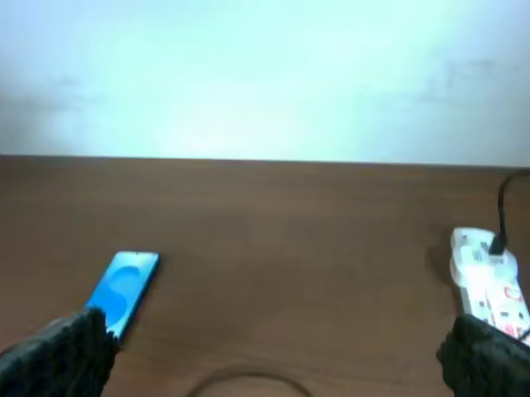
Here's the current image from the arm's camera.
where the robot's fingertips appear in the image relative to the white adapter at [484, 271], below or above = below
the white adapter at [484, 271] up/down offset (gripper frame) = down by 18.6 cm
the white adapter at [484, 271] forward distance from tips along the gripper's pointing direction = 27.9 cm
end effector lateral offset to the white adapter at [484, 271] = right by 24.0 cm
